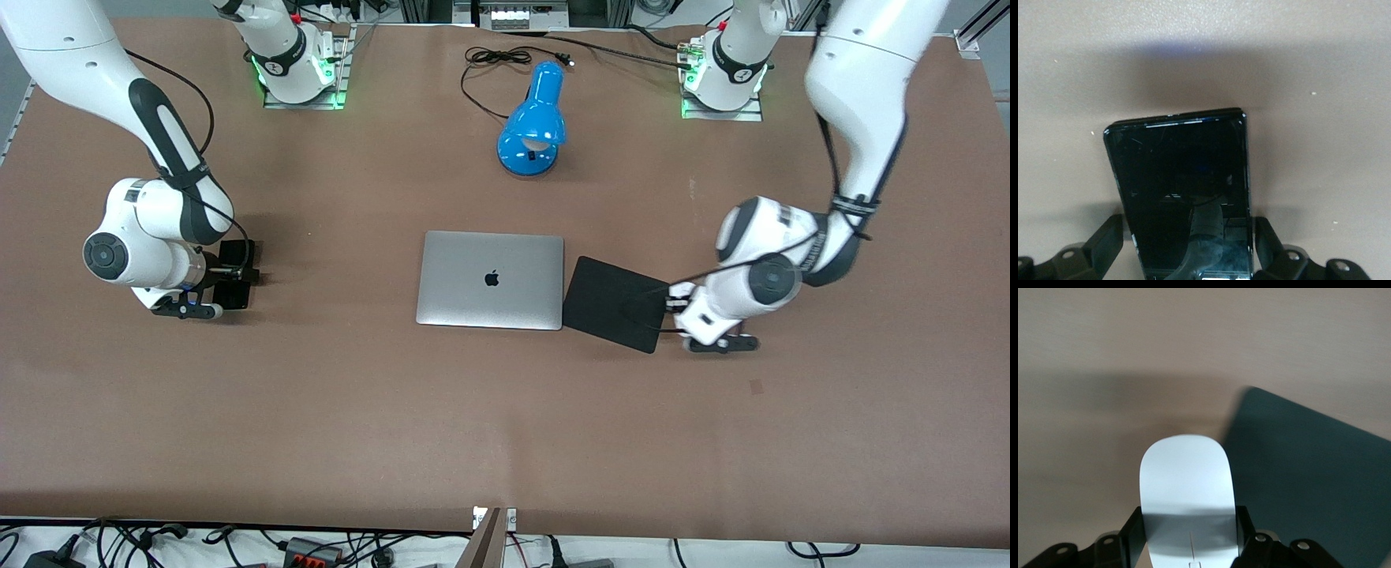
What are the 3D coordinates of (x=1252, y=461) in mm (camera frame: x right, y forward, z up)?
(41, 198, -27)

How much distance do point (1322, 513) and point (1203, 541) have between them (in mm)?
128

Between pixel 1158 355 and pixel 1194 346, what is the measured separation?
29 millimetres

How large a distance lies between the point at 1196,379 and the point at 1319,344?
0.324ft

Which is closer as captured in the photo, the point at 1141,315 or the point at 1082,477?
the point at 1141,315

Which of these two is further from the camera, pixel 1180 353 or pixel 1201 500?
pixel 1180 353

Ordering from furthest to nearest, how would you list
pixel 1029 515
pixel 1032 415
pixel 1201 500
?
1. pixel 1029 515
2. pixel 1032 415
3. pixel 1201 500

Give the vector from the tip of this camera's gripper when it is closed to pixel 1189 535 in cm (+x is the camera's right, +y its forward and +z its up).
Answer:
(-0.1, -1.8, -0.6)

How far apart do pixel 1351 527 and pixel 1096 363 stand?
271mm

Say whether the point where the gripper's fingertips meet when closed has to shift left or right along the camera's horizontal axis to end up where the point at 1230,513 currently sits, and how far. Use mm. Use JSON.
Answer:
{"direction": "right", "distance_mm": 26}

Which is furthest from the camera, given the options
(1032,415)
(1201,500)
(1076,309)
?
(1032,415)

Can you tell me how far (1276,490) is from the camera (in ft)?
0.672

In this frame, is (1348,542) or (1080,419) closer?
(1080,419)

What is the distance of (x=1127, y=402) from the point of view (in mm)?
185

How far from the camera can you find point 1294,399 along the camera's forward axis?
0.602ft

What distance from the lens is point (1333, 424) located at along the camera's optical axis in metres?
0.189

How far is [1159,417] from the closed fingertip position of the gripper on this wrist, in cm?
8.2

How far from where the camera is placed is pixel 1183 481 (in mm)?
144

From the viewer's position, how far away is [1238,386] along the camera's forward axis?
0.181m

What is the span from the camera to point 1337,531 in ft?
0.707

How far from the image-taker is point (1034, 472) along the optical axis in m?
0.202

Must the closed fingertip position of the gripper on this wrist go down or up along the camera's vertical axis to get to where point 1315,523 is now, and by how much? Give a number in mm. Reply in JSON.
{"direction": "down", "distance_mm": 26}

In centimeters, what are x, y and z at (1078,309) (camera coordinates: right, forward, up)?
(-9.5, 16.6, 9.0)

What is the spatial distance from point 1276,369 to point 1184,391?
7.4cm

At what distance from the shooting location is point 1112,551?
10.3cm

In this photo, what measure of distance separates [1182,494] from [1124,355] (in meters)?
0.114

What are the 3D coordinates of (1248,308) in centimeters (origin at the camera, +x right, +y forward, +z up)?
(3.1, 16.6, 9.0)
